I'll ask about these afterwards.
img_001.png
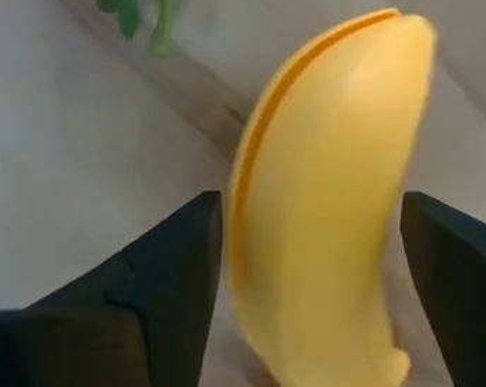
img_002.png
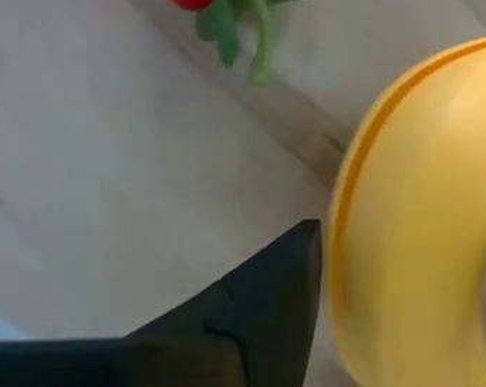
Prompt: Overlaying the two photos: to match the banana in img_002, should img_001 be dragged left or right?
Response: right

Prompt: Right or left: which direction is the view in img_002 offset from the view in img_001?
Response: left

